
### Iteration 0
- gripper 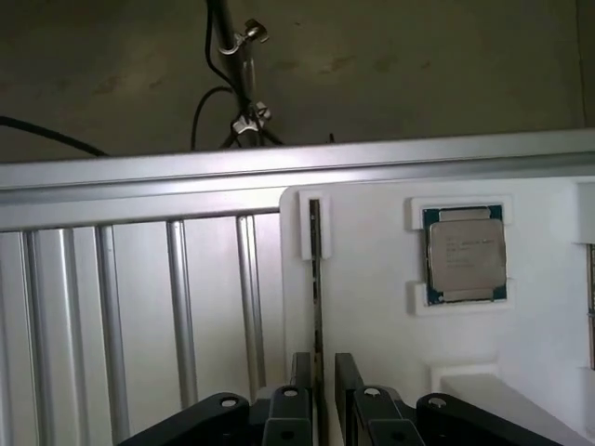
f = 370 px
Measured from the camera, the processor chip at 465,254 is 8 inches away.
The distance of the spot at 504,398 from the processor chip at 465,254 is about 3 inches.

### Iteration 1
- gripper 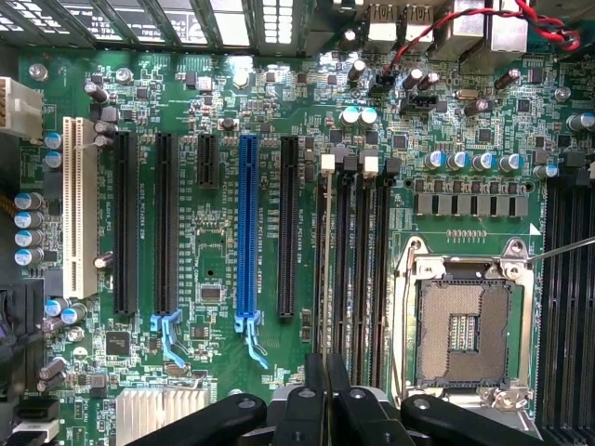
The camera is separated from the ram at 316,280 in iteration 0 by 7 inches.
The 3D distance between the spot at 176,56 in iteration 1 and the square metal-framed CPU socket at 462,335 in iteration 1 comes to 8 inches.
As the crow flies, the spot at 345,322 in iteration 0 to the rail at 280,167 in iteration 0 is 4 inches.
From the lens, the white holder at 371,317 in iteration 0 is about 8 inches away.
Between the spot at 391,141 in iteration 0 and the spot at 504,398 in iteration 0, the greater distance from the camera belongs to the spot at 391,141 in iteration 0.
